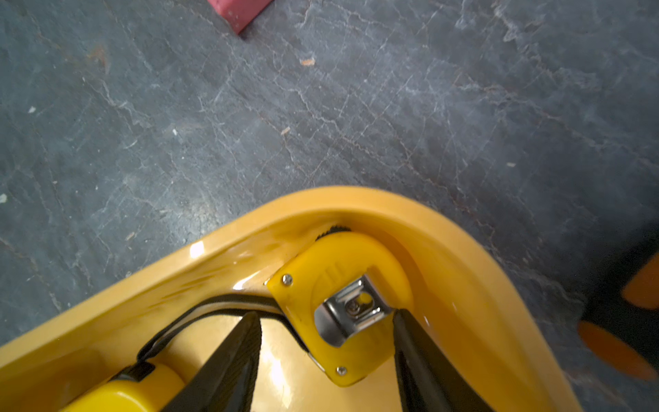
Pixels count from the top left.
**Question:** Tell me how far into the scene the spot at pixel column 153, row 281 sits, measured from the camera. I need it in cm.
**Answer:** Around 6.6 cm.

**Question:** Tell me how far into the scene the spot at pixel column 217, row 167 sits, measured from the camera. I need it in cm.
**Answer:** Around 13.6 cm.

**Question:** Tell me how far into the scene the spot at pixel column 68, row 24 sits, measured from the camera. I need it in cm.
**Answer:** Around 15.3 cm.

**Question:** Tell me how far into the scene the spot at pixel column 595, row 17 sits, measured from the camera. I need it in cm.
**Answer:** Around 11.6 cm.

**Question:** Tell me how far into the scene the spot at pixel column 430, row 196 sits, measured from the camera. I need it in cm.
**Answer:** Around 12.2 cm.

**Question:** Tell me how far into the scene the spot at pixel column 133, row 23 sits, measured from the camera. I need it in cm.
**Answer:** Around 14.7 cm.

